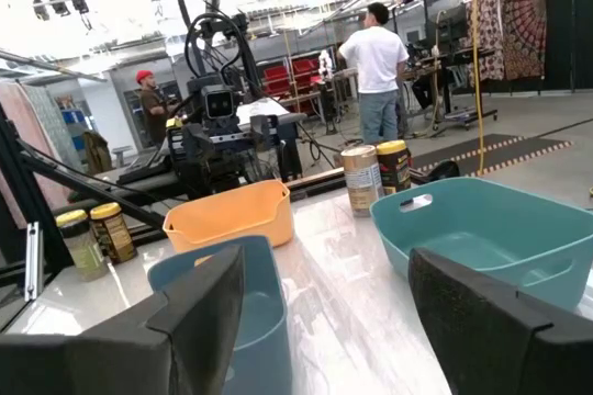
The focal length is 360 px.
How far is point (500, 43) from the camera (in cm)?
442.6
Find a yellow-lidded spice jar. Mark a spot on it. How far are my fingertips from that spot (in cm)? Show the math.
Where the fingertips would meet: pixel (331, 259), depth ≈ 10.9 cm
Yellow-lidded spice jar: pixel (107, 217), depth ≈ 65.0 cm
Ahead = object depth - fingertip depth = 65.0 - 10.9 = 54.1 cm
Right of the fingertips ≈ -36.0 cm
Down from the fingertips ≈ 1.6 cm
Total distance = √(ahead² + right² + down²) = √(54.1² + (-36.0)² + 1.6²) = 65.0 cm
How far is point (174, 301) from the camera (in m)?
0.068
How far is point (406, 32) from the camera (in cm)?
420.6
